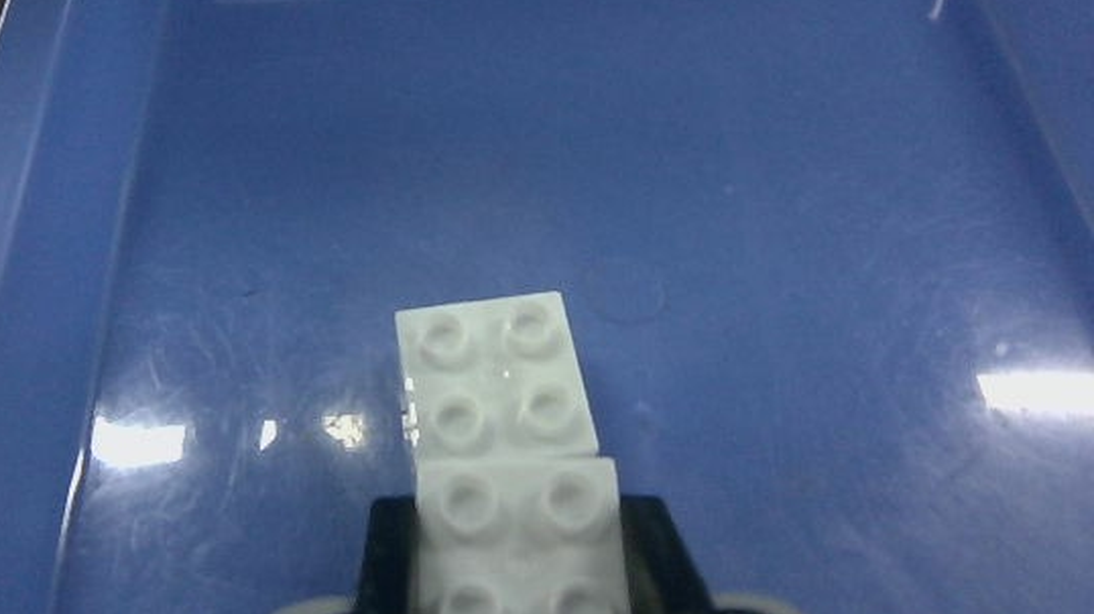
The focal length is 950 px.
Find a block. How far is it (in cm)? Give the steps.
Location: (491, 366)
Opposite edges: (407, 390), (579, 372)
Size in pixels = √((579 − 407)² + (390 − 372)²) = 173 px
Physical size ≈ 3.1 cm
Distance from the camera = focal length × physical size ÷ size in pixels = 950 × 3.1 ÷ 173 = 17.0 cm
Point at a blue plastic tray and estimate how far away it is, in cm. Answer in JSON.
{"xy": [720, 68], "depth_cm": 24.1}
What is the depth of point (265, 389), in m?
0.19
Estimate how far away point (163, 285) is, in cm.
20.3
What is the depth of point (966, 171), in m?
0.22
